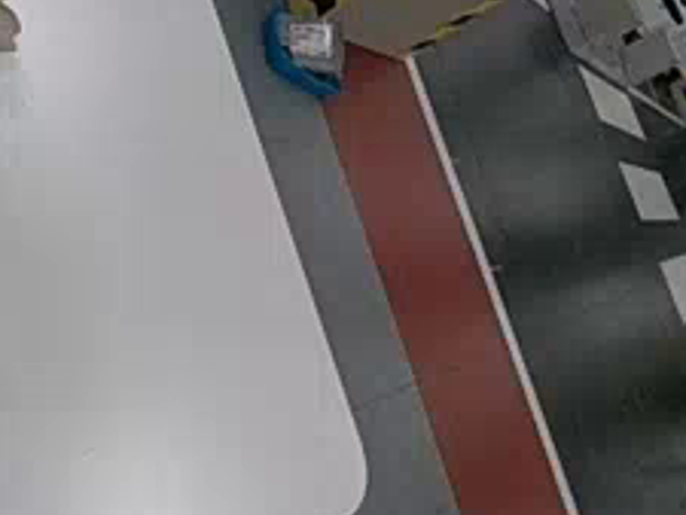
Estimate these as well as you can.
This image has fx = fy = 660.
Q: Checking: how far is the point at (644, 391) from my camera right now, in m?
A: 4.379 meters
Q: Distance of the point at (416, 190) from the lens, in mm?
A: 2742 millimeters
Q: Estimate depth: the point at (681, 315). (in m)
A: 6.075 meters
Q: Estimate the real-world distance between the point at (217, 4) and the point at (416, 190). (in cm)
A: 109.3 centimeters
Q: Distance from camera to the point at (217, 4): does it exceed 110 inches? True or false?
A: False
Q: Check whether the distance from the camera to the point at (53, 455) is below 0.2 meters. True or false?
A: False
